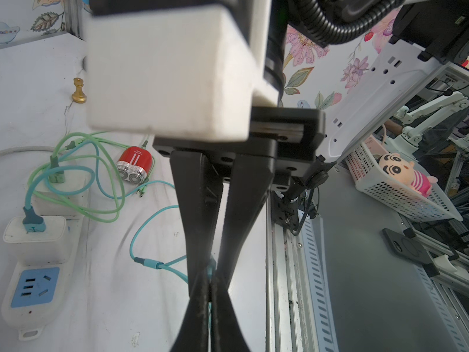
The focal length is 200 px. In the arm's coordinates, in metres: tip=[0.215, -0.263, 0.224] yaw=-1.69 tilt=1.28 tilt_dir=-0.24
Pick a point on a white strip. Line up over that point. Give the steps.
White strip: pixel (33, 316)
Where the gripper would land: (147, 342)
Error right in the picture ~ -0.118 m
Error up in the picture ~ 0.011 m
Picture right, in the arm's axes = (cos(yaw), sin(yaw)) = (cos(-1.69), sin(-1.69)) = (-0.119, -0.993)
Picture up, in the arm's axes = (-sin(yaw), cos(yaw)) = (0.993, -0.119)
Move = error right * picture right + error up * picture up = -0.118 * (-0.119, -0.993) + 0.011 * (0.993, -0.119) = (0.025, 0.116) m
Target = tip + move = (0.215, -0.263) + (0.025, 0.116) = (0.240, -0.147) m
Length of the move = sqrt(0.025**2 + 0.116**2) = 0.119 m
Lined up already (within 0.02 m)? 0.119 >= 0.02, so no
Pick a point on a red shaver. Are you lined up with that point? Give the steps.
Red shaver: pixel (133, 163)
Where the gripper would land: (147, 342)
Error right in the picture ~ -0.081 m
Error up in the picture ~ 0.228 m
Picture right, in the arm's axes = (cos(yaw), sin(yaw)) = (cos(-1.69), sin(-1.69)) = (-0.119, -0.993)
Picture up, in the arm's axes = (-sin(yaw), cos(yaw)) = (0.993, -0.119)
Move = error right * picture right + error up * picture up = -0.081 * (-0.119, -0.993) + 0.228 * (0.993, -0.119) = (0.236, 0.053) m
Target = tip + move = (0.215, -0.263) + (0.236, 0.053) = (0.451, -0.210) m
Length of the move = sqrt(0.236**2 + 0.053**2) = 0.242 m
Lined up (within 0.02 m)? 0.242 >= 0.02, so no
